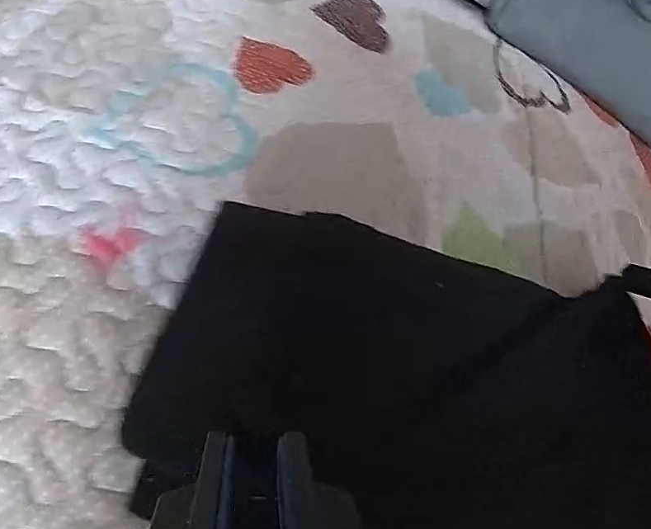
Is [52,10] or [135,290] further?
[52,10]

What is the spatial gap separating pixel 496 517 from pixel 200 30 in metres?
0.344

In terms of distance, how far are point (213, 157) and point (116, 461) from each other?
16.8 centimetres

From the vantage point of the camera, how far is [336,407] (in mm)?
192

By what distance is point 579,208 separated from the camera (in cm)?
39.0

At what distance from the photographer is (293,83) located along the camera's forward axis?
33.1cm

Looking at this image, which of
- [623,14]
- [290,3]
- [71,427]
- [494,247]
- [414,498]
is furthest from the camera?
[623,14]

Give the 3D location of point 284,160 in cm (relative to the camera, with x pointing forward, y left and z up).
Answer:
(29.1, 2.3, 6.1)

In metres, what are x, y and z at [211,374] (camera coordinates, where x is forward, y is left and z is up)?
(0.185, 0.043, -0.041)

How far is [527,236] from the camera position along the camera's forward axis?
342 millimetres

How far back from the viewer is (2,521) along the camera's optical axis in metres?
0.145

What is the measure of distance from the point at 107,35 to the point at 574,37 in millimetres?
482

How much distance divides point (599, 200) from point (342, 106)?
0.827 feet

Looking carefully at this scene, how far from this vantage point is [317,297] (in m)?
0.206

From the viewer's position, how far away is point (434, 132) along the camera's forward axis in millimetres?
365

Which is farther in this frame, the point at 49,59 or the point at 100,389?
the point at 49,59

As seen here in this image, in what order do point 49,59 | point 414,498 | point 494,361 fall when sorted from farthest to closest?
point 49,59, point 494,361, point 414,498

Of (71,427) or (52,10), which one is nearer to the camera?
(71,427)

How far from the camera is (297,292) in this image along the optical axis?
20.4 centimetres

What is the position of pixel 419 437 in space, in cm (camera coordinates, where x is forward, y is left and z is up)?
(20.3, -4.1, -7.2)

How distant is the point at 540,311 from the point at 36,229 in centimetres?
25.7

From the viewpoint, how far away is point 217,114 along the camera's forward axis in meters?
0.288

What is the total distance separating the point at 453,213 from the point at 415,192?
2.8 centimetres
